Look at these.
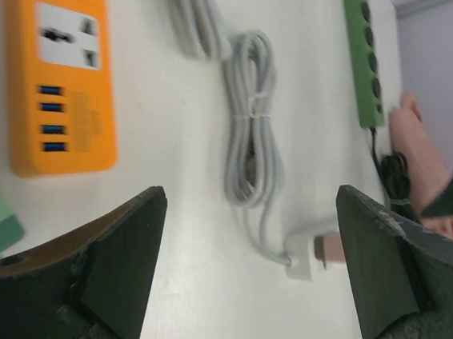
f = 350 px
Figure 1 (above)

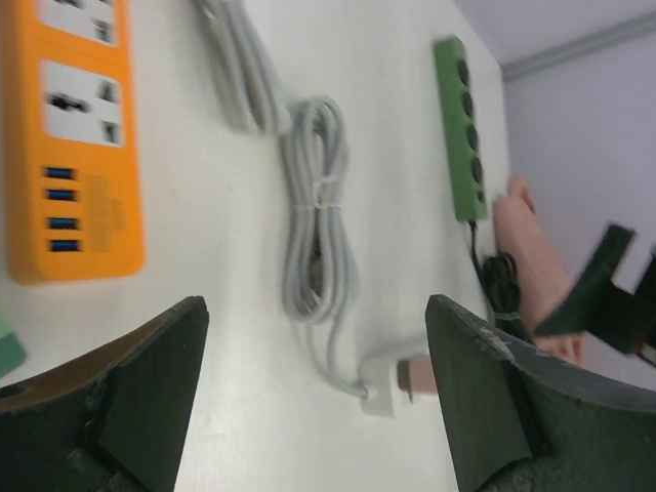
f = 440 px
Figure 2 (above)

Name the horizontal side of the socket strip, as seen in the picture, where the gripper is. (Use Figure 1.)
Right.
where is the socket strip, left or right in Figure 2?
Left.
